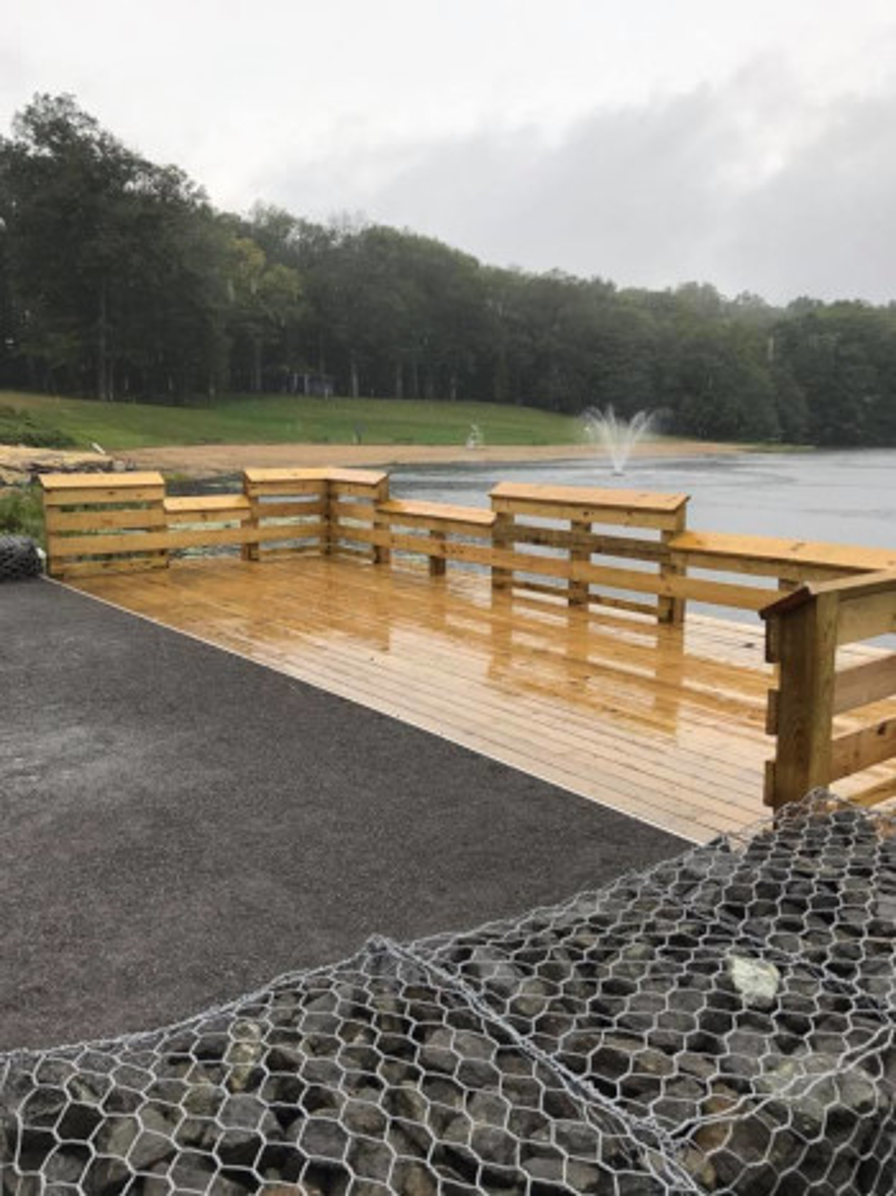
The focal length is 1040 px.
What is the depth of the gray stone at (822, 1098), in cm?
198.0
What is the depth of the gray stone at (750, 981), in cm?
232.8
